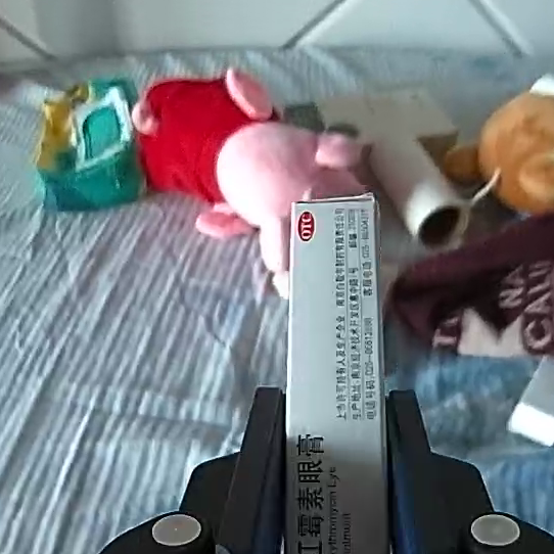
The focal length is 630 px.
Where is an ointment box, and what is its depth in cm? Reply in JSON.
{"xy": [335, 375], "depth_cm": 10.6}
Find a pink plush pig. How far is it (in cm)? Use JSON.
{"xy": [235, 144], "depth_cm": 42.3}
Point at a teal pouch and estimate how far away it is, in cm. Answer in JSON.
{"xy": [94, 149], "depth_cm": 52.1}
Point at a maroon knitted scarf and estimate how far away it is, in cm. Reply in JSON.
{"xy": [513, 286], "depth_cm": 42.0}
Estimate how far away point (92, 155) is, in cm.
51.6
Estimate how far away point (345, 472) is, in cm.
9.8
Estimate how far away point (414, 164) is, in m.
0.49
